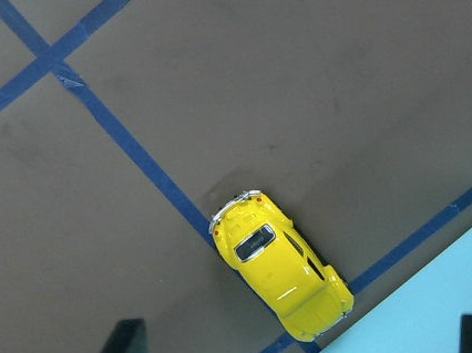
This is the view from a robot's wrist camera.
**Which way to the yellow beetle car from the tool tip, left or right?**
left

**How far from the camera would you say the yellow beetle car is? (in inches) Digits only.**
11.7

